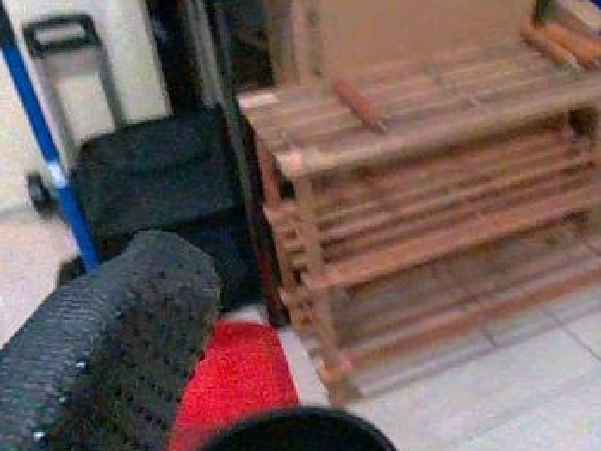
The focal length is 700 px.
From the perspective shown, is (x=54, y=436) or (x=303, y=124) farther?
(x=303, y=124)

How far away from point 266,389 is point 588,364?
0.50m

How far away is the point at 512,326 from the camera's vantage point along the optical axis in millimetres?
1136

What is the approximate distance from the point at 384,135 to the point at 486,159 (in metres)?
0.33

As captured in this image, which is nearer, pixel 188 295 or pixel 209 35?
pixel 188 295

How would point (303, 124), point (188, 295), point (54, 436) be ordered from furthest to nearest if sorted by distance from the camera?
point (303, 124)
point (188, 295)
point (54, 436)

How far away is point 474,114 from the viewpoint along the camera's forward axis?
2.898ft

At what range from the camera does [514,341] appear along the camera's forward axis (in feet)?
3.64

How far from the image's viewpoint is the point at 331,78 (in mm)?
1056

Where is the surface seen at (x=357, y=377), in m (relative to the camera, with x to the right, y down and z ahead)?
(0.090, 0.239, 1.099)

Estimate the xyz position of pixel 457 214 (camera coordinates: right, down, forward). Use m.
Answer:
(0.236, -0.017, 1.030)

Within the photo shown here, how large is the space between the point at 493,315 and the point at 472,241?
0.586 ft

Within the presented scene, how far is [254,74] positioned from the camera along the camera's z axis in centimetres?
105.9

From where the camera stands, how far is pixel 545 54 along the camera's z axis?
100.4 centimetres

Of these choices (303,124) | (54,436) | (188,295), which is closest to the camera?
(54,436)

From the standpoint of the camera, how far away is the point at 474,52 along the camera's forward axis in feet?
3.45

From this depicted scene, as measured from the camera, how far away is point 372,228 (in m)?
1.02

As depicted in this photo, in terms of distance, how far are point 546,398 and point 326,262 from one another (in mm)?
392

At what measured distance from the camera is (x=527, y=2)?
1.12m

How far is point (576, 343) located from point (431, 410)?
0.27 meters

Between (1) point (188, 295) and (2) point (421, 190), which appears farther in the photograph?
(2) point (421, 190)

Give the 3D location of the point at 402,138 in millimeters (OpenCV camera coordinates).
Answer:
(127, -109, 857)

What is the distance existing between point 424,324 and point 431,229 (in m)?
0.18
